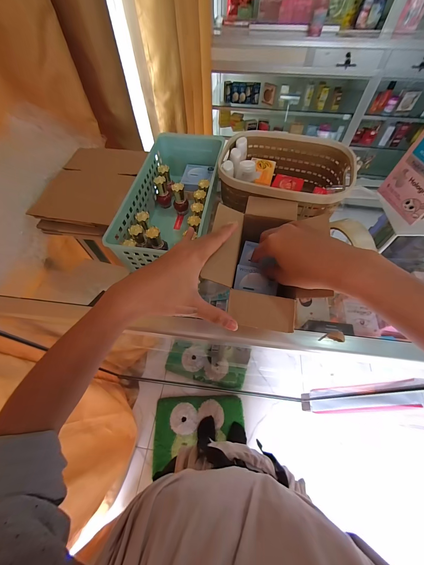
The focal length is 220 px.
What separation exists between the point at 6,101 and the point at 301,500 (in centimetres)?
82.3

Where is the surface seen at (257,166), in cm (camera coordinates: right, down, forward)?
(9.0, -22.6, 43.3)

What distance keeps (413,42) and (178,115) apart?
124.5cm

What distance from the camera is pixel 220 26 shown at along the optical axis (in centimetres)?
129.2

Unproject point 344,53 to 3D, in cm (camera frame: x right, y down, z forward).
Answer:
(68.3, -118.5, 114.2)

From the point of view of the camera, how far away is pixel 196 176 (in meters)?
0.451

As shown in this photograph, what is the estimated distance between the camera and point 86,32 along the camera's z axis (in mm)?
428

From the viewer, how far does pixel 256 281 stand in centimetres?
32.8

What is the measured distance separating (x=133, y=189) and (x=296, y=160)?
0.317 m

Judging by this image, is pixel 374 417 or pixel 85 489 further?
pixel 374 417

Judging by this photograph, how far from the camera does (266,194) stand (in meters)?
0.358

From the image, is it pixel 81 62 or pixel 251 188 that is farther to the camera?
pixel 81 62

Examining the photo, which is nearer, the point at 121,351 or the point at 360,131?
the point at 121,351

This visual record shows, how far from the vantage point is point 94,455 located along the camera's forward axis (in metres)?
0.745

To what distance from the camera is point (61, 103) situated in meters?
0.487

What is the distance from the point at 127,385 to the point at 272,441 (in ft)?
2.680

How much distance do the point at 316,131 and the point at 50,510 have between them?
192.1 cm

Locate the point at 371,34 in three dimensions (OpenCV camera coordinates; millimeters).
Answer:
(854, -1330, 1184)

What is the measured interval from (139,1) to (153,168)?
637 millimetres

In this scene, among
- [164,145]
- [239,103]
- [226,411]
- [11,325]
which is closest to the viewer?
[164,145]

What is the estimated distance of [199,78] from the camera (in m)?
1.015

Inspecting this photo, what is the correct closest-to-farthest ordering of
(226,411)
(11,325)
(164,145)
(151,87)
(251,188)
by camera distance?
1. (251,188)
2. (164,145)
3. (11,325)
4. (151,87)
5. (226,411)

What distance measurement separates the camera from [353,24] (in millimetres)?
1217
